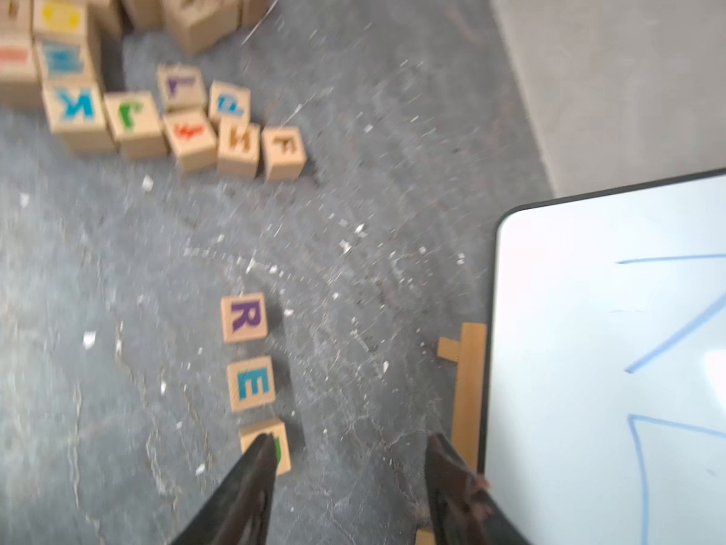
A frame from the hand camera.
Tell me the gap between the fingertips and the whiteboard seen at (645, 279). approximately 23.7 centimetres
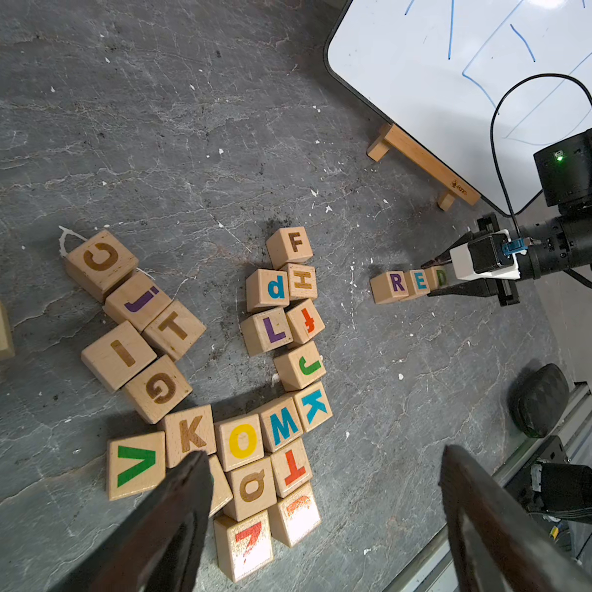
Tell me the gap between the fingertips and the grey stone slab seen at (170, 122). approximately 32.3 centimetres
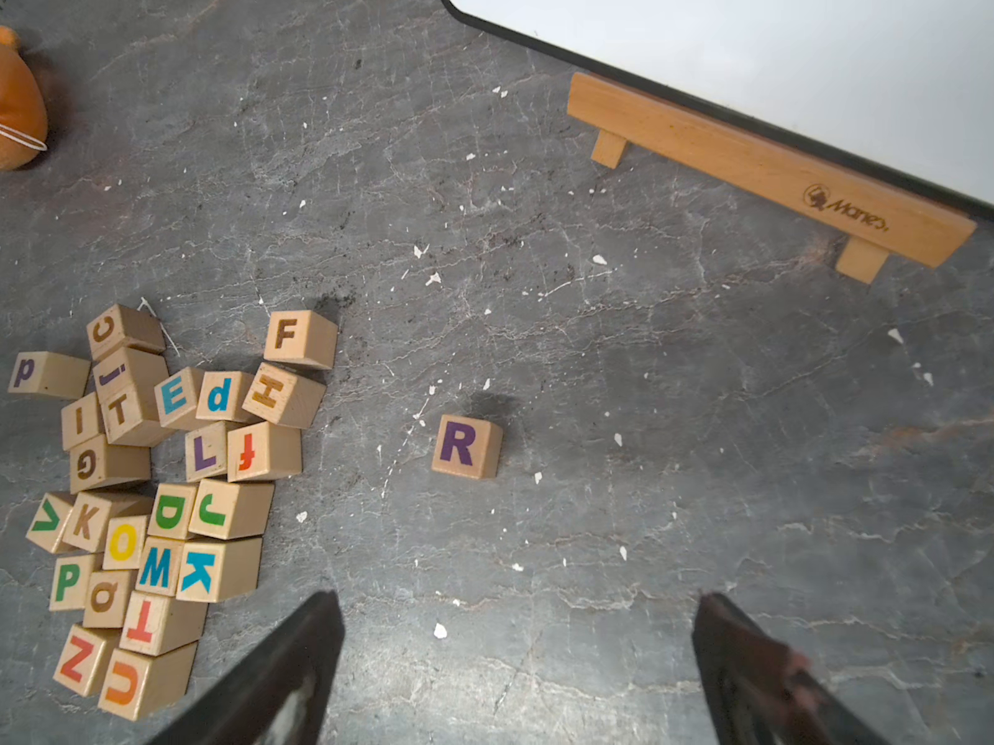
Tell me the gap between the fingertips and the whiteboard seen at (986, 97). approximately 23.0 centimetres
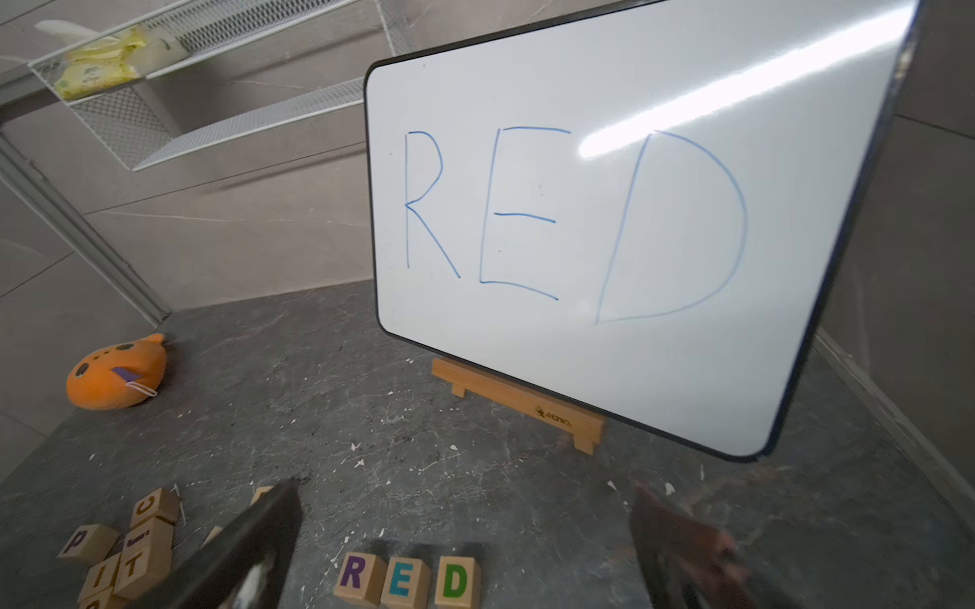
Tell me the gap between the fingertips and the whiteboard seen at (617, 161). approximately 23.9 centimetres
